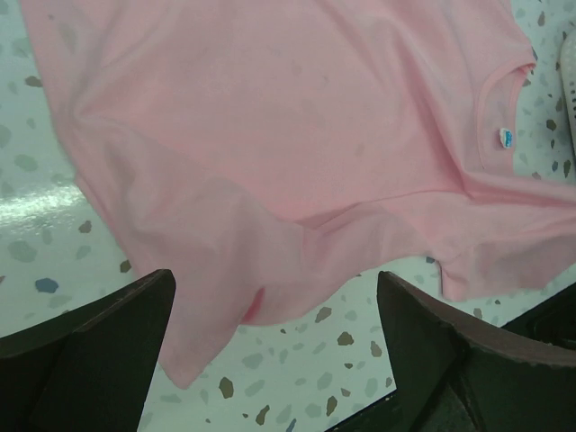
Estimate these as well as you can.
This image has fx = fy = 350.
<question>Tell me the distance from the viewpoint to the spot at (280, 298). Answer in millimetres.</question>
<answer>329 mm</answer>
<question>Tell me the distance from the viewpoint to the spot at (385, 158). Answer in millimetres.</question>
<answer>386 mm</answer>
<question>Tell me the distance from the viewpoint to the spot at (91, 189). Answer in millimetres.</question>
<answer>284 mm</answer>
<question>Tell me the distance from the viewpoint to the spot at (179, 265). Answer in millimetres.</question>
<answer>307 mm</answer>
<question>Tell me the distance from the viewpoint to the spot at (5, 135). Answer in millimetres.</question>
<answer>264 mm</answer>
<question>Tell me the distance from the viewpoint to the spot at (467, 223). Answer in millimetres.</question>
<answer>428 mm</answer>
